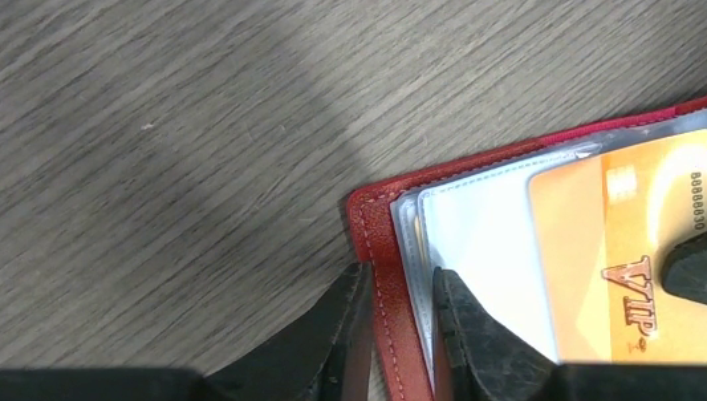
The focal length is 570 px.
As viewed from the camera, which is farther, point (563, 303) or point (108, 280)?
point (563, 303)

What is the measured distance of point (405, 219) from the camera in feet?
0.485

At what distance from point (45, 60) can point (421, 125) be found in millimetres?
84

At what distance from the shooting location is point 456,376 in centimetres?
7.9

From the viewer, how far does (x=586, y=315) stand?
164 mm

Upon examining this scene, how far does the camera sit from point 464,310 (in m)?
0.107

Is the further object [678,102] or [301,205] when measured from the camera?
[678,102]

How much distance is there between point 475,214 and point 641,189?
0.050m

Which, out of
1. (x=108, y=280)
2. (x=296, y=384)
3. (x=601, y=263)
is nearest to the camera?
(x=296, y=384)

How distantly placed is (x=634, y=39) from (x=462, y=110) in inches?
2.25

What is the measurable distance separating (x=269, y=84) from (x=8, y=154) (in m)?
0.056

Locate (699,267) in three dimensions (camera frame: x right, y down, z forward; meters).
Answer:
(0.099, 0.019, 0.154)

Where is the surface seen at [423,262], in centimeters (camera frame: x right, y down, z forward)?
(1.9, 1.6, 15.2)

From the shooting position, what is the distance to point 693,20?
16.0 centimetres

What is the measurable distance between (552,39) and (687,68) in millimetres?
50

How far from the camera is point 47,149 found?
127 mm

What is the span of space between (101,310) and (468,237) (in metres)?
0.092

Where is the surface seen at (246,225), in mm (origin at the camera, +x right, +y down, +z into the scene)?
(-26, 6, 142)

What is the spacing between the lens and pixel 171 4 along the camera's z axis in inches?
4.93

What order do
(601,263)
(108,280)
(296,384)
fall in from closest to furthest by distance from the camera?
(296,384)
(108,280)
(601,263)

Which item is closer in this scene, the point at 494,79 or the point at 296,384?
the point at 296,384

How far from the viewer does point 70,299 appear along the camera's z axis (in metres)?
0.136

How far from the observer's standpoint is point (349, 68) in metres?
0.138
